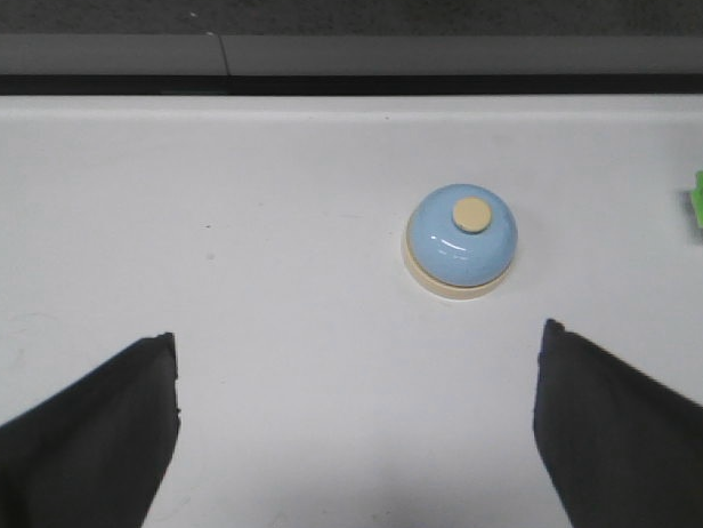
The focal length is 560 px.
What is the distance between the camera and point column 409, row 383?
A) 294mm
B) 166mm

A

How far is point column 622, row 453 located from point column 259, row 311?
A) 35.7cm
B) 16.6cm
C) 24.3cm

C

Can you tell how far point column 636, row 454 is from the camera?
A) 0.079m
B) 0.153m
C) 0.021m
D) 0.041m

A

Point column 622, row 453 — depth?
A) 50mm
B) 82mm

B

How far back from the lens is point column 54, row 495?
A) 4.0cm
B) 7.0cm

B

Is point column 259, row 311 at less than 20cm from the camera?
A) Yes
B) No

B

